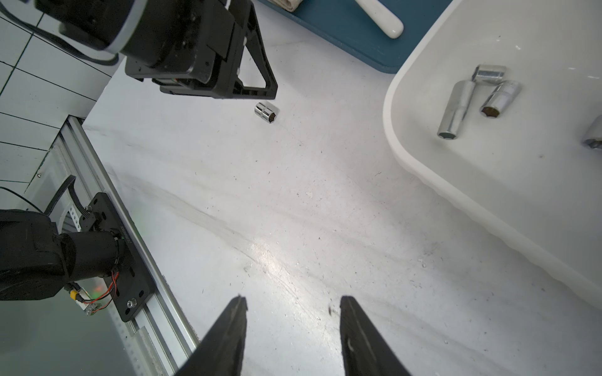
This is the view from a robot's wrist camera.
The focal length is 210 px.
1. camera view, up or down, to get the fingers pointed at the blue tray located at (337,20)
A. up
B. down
A.
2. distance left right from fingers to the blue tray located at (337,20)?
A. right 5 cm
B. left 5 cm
A.
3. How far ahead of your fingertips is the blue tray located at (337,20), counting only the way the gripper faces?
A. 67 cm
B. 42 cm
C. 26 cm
C.
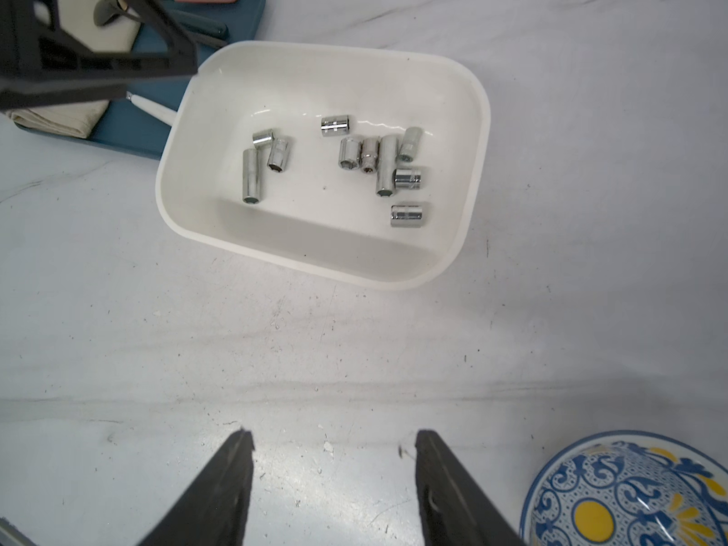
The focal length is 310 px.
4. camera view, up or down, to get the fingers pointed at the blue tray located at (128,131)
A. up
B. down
A.
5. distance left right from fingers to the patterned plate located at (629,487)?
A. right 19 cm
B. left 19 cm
A.
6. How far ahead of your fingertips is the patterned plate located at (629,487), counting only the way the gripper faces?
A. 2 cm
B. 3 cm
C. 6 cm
C.
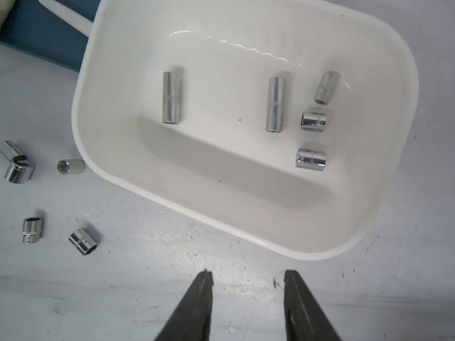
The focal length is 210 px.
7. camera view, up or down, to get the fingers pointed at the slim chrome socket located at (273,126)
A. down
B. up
B.
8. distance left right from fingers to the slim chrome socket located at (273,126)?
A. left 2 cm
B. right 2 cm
B.
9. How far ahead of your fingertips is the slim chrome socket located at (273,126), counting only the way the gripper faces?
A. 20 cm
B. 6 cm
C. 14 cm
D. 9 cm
C.
